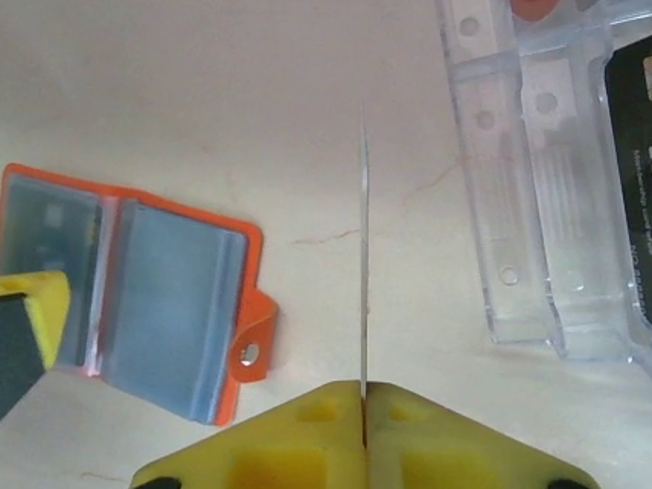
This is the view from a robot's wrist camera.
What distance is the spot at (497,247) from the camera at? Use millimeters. 236 mm
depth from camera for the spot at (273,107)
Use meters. 0.267 m
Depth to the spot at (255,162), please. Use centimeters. 27.4 cm
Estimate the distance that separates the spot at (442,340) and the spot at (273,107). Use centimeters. 12.5 cm
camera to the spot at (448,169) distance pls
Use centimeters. 23.9 cm
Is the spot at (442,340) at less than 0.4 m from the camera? yes
